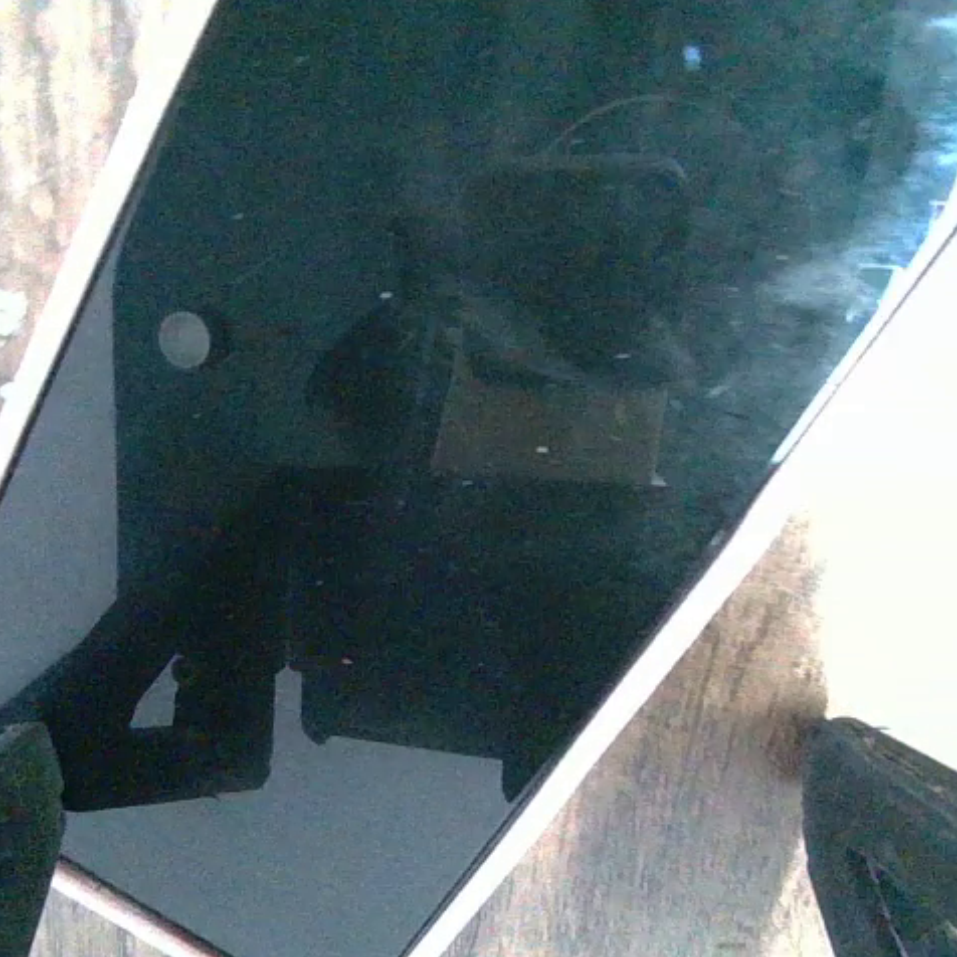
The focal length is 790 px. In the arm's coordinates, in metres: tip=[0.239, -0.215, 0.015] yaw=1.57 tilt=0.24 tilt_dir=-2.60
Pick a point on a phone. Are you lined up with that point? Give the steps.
Phone: pixel (461, 306)
Where the gripper would land: (427, 770)
Error right in the picture ≈ 0.005 m
Error up in the picture ≈ 0.055 m
Picture right, in the arm's axes = (cos(yaw), sin(yaw)) = (cos(1.57), sin(1.57)) = (0.001, 1.000)
Picture up, in the arm's axes = (-sin(yaw), cos(yaw)) = (-1.000, 0.001)
Move = error right × picture right + error up × picture up = 0.005 × (0.001, 1.000) + 0.055 × (-1.000, 0.001) = (-0.055, 0.005) m
Goal = tip + move = (0.239, -0.215) + (-0.055, 0.005) = (0.184, -0.210) m
Length of the move = √((-0.055)² + 0.005²) = 0.055 m
Lined up (within 0.02 m)? 0.055 ≥ 0.02, so no
